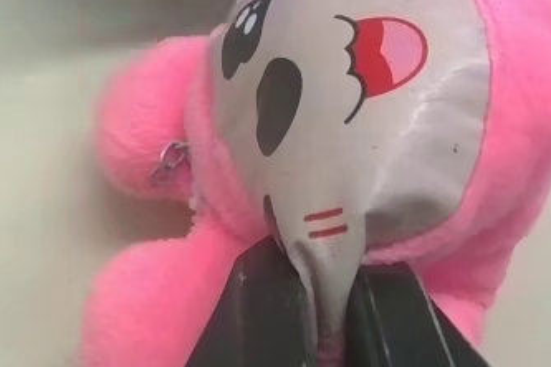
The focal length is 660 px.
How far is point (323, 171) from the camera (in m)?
0.082
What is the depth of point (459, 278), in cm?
9.9
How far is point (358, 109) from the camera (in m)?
0.084
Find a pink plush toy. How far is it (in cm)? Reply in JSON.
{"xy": [374, 113], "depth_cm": 8.3}
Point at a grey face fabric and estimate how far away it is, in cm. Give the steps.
Pixel: (353, 63)
Edges: (242, 180), (487, 55)
Size in the image = √((487 - 242)² + (180 - 55)²) = 275 px
Physical size ≈ 3.7 cm
Depth = focal length × physical size / size in the image = 660 × 3.7 / 275 = 8.9 cm
